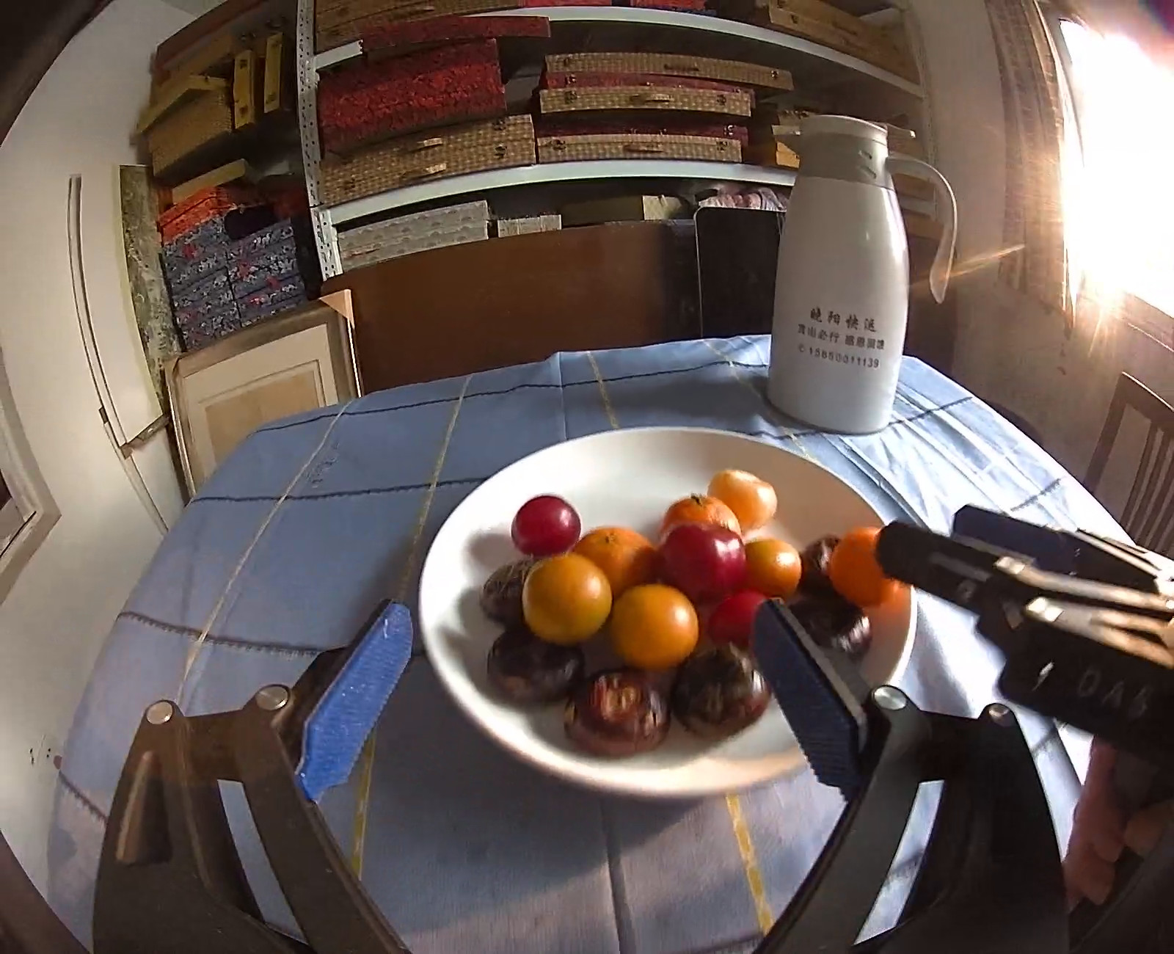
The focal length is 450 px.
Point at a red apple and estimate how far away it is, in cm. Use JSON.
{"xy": [701, 562], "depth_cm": 18.7}
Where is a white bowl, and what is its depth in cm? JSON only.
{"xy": [470, 558], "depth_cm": 25.0}
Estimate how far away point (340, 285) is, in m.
0.94
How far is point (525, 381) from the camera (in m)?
0.51
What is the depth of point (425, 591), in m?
0.20
